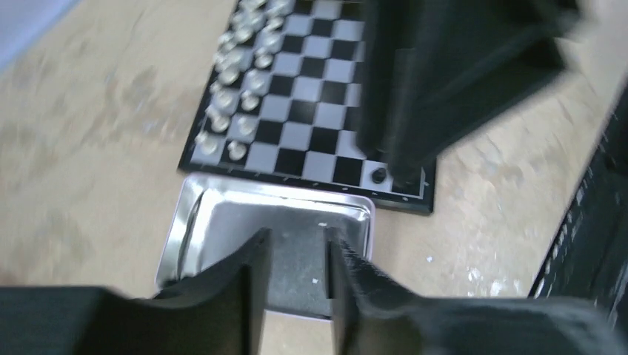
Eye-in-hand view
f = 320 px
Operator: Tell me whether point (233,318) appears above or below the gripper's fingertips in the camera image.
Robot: Below.
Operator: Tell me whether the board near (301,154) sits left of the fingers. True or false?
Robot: True.
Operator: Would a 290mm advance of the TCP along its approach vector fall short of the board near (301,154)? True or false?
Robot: False.
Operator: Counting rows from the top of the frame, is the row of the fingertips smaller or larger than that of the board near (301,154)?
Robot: Larger.
